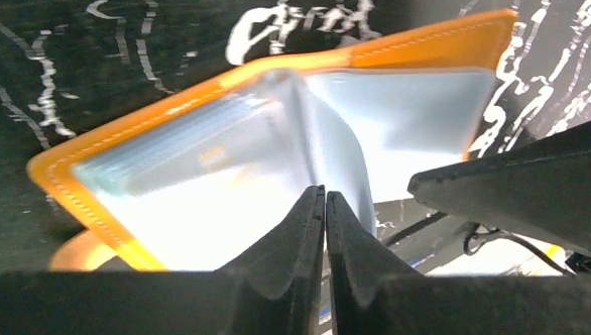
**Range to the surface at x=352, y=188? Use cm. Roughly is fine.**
18

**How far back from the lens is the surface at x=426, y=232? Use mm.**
366

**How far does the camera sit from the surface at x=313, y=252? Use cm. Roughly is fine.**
9

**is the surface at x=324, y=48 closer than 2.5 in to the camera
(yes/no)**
no

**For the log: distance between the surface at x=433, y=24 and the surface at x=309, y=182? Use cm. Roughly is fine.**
8

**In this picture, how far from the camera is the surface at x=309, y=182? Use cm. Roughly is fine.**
18

